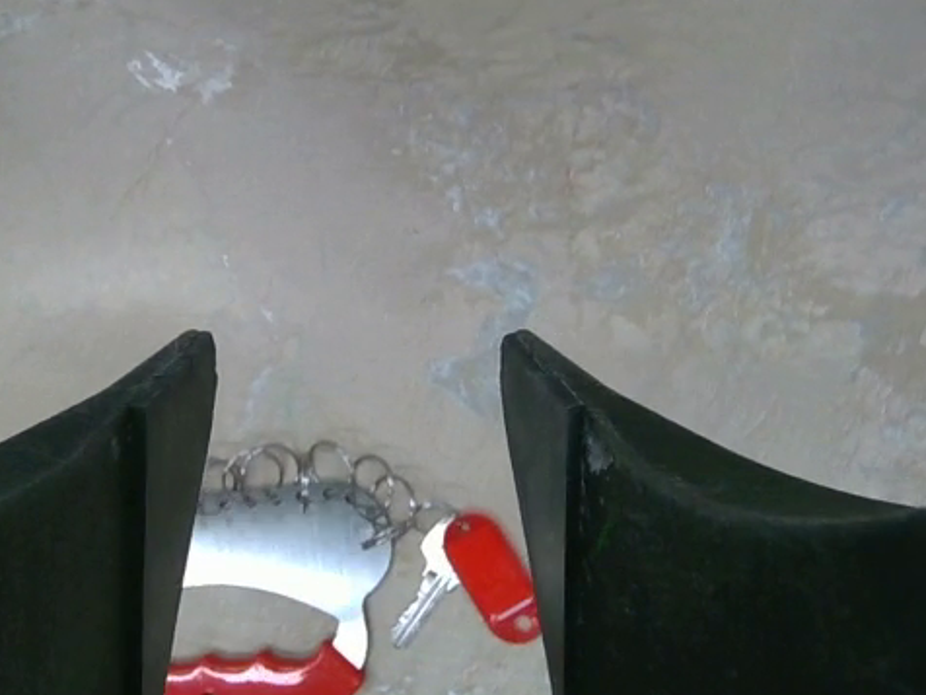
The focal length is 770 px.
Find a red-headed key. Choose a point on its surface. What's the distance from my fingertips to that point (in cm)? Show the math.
Where the fingertips would meet: at (357, 348), depth ≈ 15.0 cm
Red-headed key: at (491, 569), depth ≈ 27.1 cm
Forward = object depth - fingertip depth = 27.1 - 15.0 = 12.1 cm
Right of the fingertips ≈ 4.7 cm
Down from the fingertips ≈ 9.2 cm
Distance = √(forward² + right² + down²) = √(12.1² + 4.7² + 9.2²) = 15.9 cm
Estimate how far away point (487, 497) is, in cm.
27.4
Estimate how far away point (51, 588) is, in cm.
7.1
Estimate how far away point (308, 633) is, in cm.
28.3
